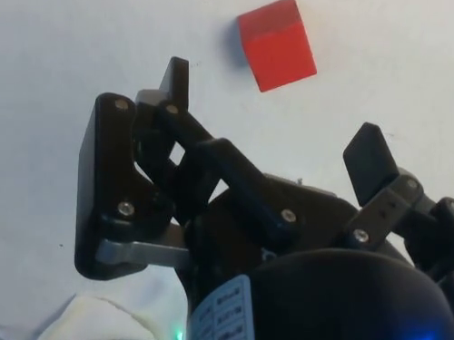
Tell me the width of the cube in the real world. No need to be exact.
5 centimeters.
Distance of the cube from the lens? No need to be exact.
43 centimeters.
